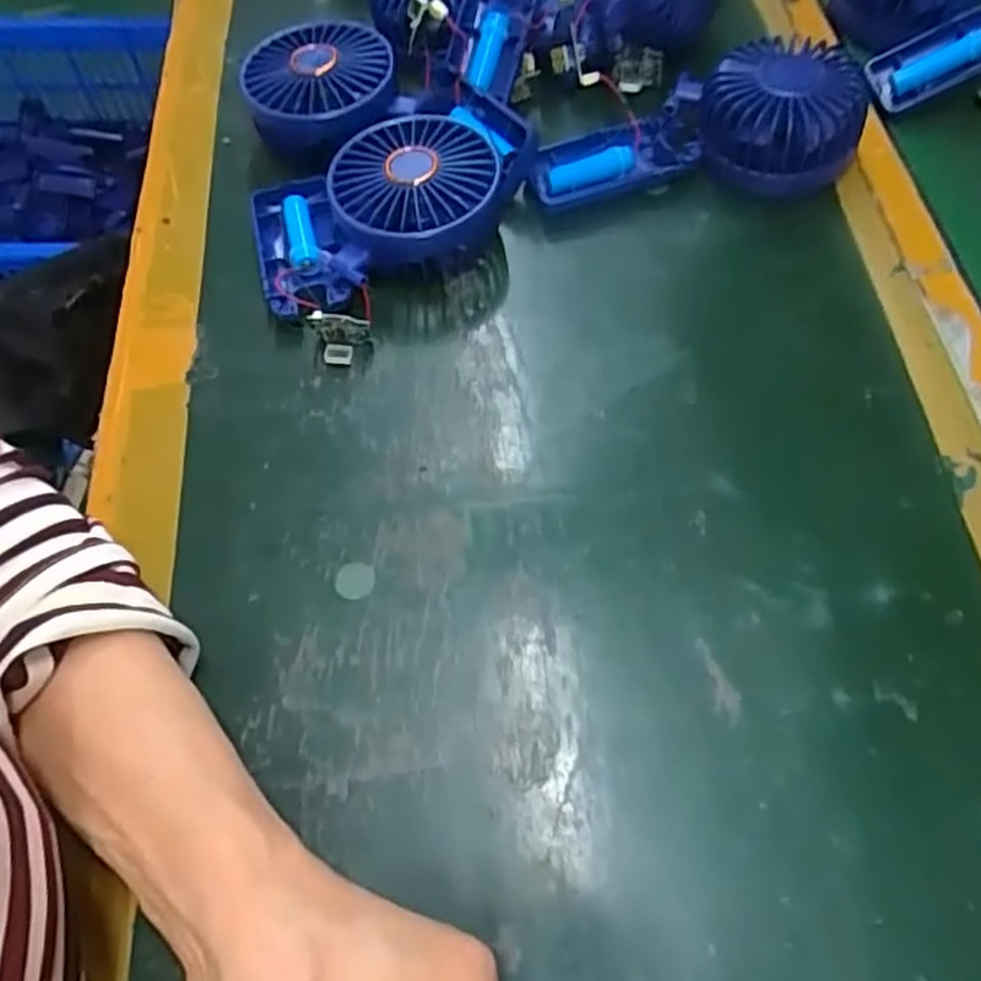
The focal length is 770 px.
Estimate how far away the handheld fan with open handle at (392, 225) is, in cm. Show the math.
Endpoints: (272, 316), (484, 130)
Physical size ≈ 14.6 cm
Size in the image = √((484 - 272)² + (316 - 130)²) = 282 px
Distance from the camera = focal length · physical size / size in the image = 770 · 14.6 / 282 = 39.9 cm
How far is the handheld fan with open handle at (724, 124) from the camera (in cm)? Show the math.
Endpoints: (537, 152), (861, 133)
Physical size ≈ 17.3 cm
Size in the image = √((861 - 537)² + (152 - 133)²) = 325 px
Distance from the camera = focal length · physical size / size in the image = 770 · 17.3 / 325 = 41.0 cm
